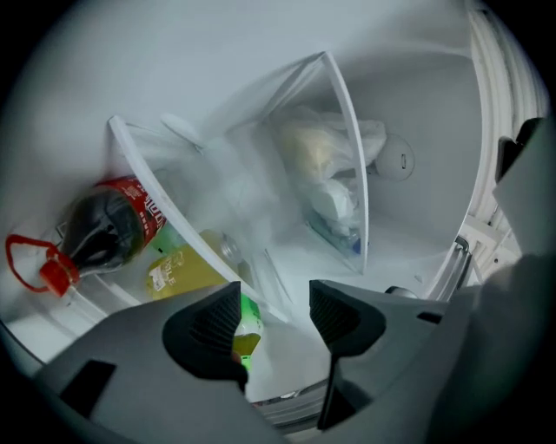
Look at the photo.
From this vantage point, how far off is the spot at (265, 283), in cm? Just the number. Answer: 36.9
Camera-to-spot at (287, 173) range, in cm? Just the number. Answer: 39.6
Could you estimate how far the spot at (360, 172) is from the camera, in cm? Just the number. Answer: 15.1
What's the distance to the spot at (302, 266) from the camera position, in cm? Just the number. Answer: 37.0
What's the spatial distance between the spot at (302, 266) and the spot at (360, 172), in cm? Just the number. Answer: 29.9
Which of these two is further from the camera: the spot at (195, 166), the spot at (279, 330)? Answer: spot at (195, 166)
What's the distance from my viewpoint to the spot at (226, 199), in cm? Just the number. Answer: 36.6
